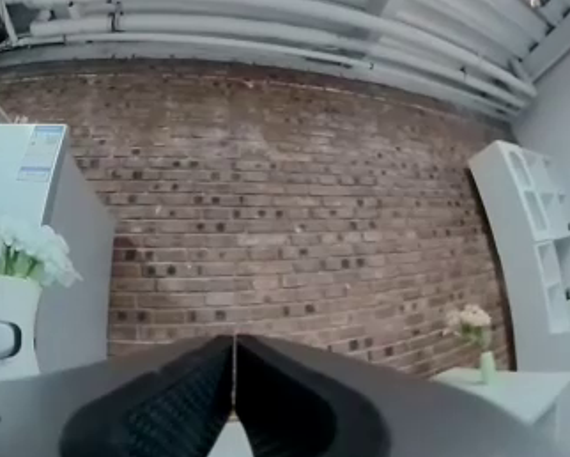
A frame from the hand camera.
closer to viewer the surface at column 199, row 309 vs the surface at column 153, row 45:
The surface at column 199, row 309
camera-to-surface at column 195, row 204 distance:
1068 millimetres
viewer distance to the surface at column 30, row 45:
974 millimetres
